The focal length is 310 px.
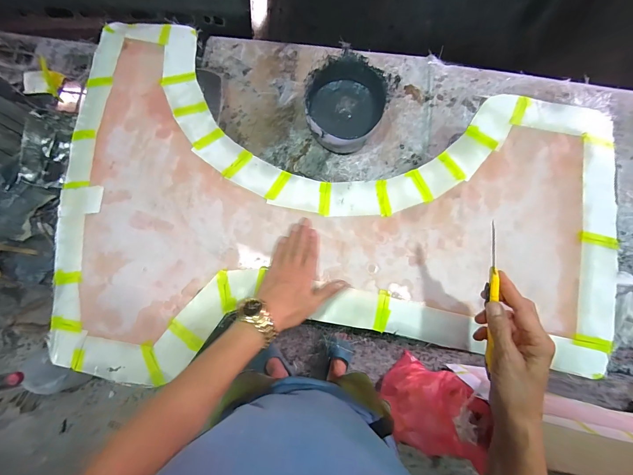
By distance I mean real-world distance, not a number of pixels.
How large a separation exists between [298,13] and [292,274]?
119.1cm

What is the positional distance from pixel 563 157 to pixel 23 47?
4.053ft

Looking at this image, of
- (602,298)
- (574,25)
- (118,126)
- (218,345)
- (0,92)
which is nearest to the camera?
(218,345)

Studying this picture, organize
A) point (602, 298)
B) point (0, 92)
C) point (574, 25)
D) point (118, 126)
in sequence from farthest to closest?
point (574, 25) → point (0, 92) → point (118, 126) → point (602, 298)

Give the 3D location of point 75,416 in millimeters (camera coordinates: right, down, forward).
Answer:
(-991, 738, 1273)

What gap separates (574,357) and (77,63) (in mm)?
1215

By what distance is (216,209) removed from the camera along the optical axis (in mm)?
517

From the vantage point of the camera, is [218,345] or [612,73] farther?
[612,73]

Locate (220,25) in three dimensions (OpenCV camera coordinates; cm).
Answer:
(-41.0, -90.0, 133.1)

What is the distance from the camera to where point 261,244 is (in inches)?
19.90

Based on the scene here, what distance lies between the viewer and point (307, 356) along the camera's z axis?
1.31 m

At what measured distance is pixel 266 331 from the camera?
1.290 ft

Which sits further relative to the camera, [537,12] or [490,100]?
[537,12]

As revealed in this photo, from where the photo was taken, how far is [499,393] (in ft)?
1.06

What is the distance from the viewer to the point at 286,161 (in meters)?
0.73

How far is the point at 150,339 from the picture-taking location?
47.5cm

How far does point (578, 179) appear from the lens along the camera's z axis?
50.4cm

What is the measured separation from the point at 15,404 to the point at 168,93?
1375mm

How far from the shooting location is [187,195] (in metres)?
0.52

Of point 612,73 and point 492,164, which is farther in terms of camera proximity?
point 612,73

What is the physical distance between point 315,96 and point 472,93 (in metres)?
0.36

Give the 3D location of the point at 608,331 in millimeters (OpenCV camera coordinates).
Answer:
(431, 139, 464)

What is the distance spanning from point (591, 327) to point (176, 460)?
0.57 m
